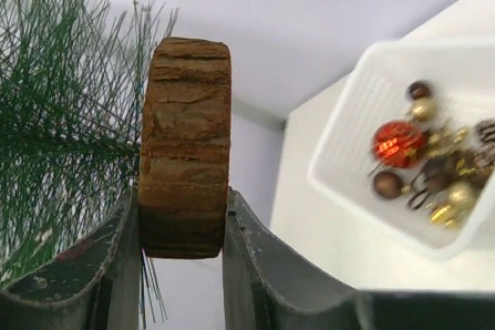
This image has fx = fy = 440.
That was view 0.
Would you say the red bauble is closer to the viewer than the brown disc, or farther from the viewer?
farther
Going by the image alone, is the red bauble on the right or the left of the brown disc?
right
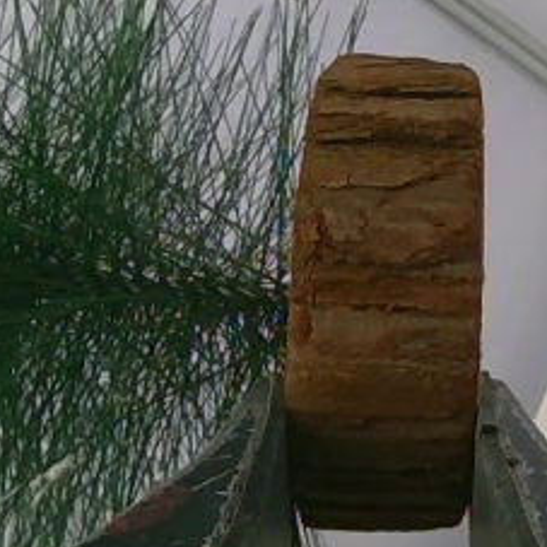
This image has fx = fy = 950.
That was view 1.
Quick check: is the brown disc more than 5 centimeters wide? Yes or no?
no
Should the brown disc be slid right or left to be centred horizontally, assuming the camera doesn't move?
left
